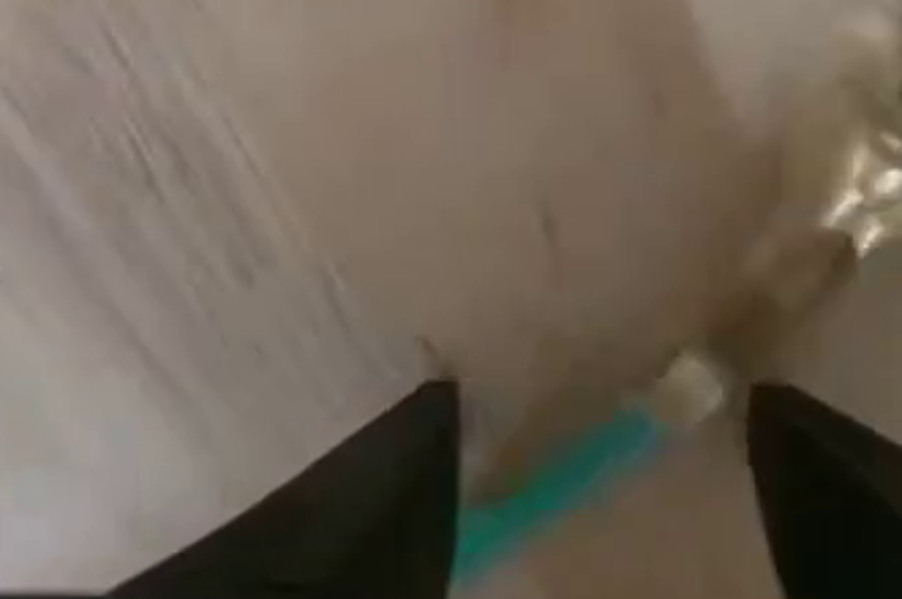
1. Of the fork @ [884, 202] and the green handle @ [554, 491], how many sit further left in the photo than the green handle @ [554, 491]: none or one?
none
2. From the camera's viewpoint, should the green handle @ [554, 491] be moved right or left to close the sideways gap to the fork @ [884, 202]?
right
